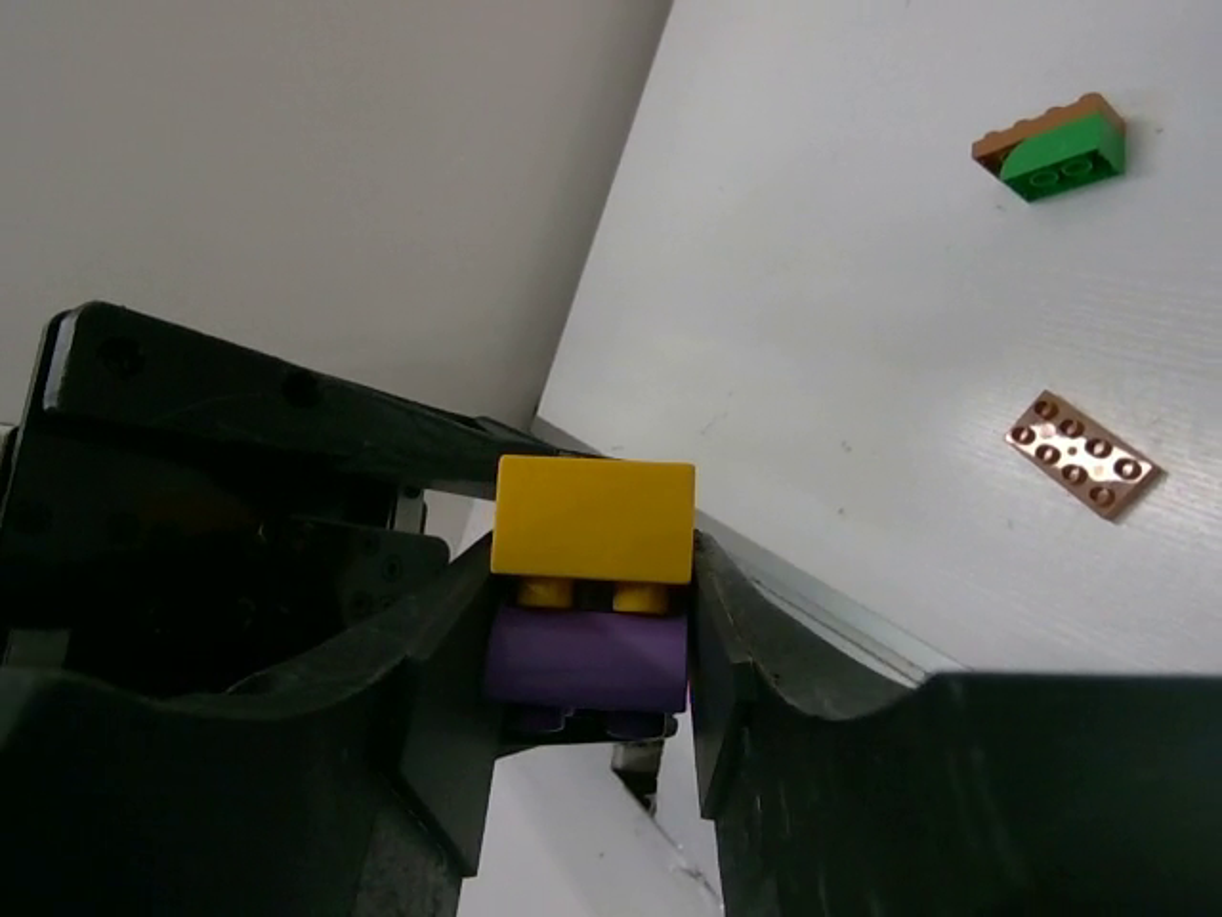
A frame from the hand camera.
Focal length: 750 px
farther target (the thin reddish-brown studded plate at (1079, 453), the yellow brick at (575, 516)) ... thin reddish-brown studded plate
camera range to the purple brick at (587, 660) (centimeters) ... 11
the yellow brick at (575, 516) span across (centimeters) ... 2
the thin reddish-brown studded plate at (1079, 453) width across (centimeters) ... 3
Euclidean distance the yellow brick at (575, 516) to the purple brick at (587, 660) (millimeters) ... 22
